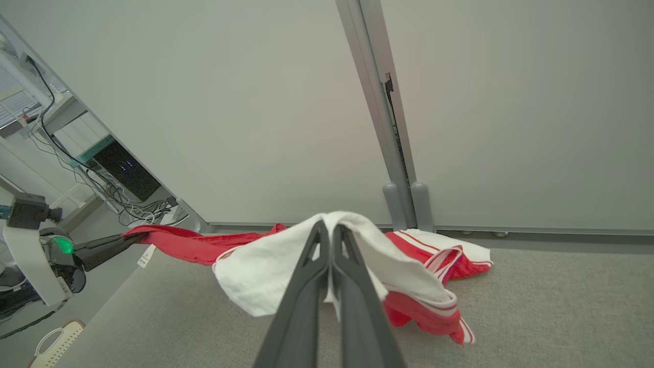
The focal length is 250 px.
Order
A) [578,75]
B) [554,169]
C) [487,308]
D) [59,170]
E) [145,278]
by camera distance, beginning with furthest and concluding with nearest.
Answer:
[59,170] > [145,278] > [554,169] > [578,75] > [487,308]

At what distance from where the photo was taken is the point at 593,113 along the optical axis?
0.376 m

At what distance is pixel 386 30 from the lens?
16.43 inches

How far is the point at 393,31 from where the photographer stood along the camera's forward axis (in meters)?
0.415

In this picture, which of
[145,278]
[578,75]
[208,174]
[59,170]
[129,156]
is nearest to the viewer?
[578,75]

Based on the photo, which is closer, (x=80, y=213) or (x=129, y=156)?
(x=129, y=156)

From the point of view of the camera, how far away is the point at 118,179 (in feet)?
4.999

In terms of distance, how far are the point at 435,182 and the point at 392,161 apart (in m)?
0.110

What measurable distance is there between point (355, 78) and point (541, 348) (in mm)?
469

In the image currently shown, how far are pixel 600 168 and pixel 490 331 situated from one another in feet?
1.337

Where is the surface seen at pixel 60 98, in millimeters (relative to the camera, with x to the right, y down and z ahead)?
(-1190, -385, 1074)

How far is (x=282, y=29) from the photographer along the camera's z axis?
18.82 inches

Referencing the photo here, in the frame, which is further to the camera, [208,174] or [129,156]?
[129,156]

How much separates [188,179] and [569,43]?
1122mm

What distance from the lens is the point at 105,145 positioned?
4.761ft

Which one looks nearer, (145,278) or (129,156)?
(145,278)

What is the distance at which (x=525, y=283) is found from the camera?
0.274 meters

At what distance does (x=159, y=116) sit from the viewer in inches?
31.36

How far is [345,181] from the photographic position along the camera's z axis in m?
0.694

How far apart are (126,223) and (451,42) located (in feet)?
6.548

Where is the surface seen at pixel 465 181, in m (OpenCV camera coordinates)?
(0.309, -0.004, 0.552)

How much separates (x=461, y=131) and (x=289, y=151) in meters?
0.416

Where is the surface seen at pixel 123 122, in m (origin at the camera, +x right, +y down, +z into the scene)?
(-0.732, -0.221, 0.893)
